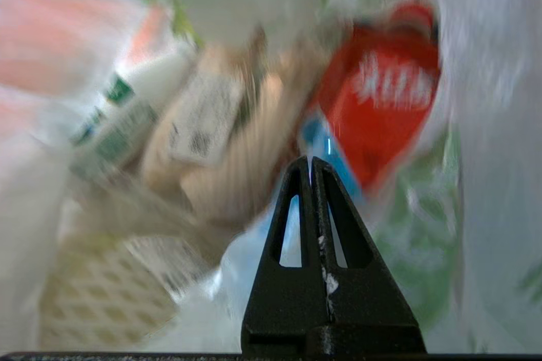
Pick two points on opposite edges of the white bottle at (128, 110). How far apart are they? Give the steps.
True span ≈ 12.5 cm
Endpoints: (82, 177), (178, 41)
Span in the image = sqrt((178 - 82)^2 + (177 - 41)^2) = 166 px
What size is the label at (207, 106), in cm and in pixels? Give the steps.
True span ≈ 6.3 cm
Endpoints: (192, 161), (217, 74)
Span in the image = sqrt((217 - 192)^2 + (161 - 74)^2) = 91 px
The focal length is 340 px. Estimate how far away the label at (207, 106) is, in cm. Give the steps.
Depth = focal length * true span / span in the image = 340 * 6.3 / 91 = 23.5 cm
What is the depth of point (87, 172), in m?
0.220
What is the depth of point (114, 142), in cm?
22.8
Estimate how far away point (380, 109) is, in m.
0.168
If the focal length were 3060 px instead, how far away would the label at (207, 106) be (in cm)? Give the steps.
Depth = focal length * true span / span in the image = 3060 * 6.3 / 91 = 211.8 cm
